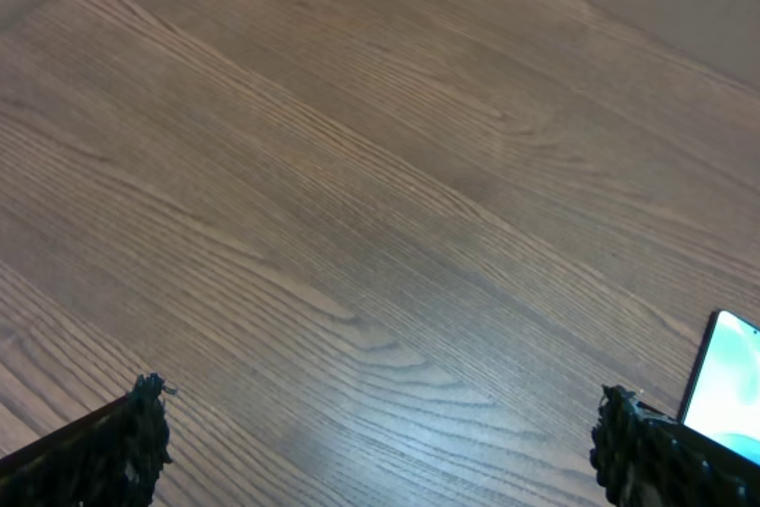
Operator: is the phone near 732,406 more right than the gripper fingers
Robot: Yes
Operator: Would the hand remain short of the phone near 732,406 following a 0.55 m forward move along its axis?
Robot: No
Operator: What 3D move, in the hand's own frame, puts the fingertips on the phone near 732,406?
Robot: Right 0.301 m; down 0.220 m; forward 0.226 m
